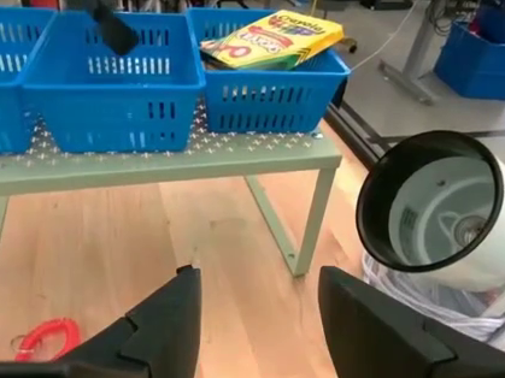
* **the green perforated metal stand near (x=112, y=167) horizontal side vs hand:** Left
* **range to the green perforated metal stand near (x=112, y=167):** 27 centimetres
